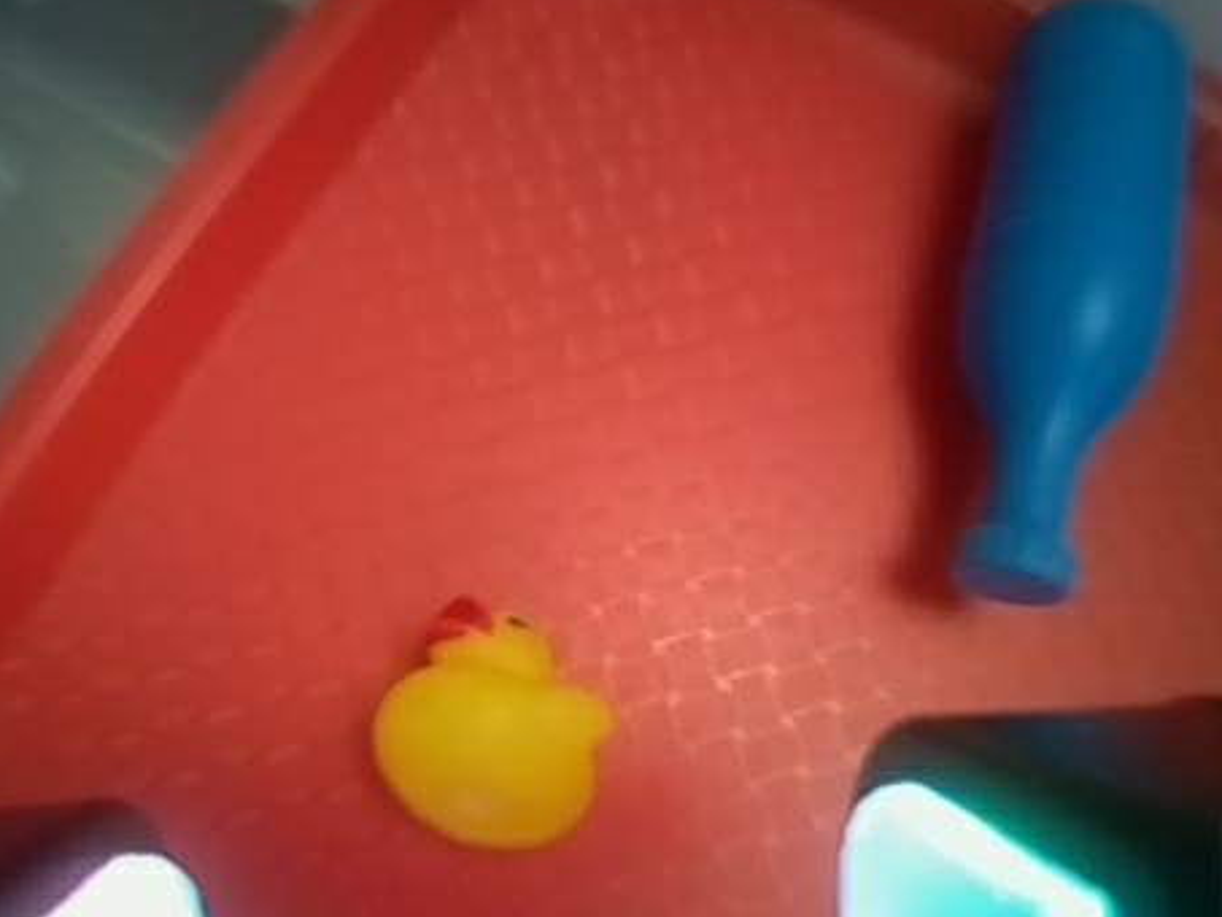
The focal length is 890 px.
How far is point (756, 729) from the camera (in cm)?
14.3
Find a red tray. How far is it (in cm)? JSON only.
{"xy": [608, 289], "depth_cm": 15.9}
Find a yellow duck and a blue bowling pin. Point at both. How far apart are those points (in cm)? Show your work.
Yellow duck: pixel (492, 740), depth ≈ 11.8 cm
Blue bowling pin: pixel (1080, 289), depth ≈ 13.1 cm
Offset across the image ≈ 10.9 cm
Depth offset = 13.1 − 11.8 = 1.3 cm
Straight-line distance = √(offset across the image² + depth offset²) = √(10.9² + 1.3²) = 11.0 cm
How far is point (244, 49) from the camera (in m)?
0.175
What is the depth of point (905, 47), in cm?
17.3
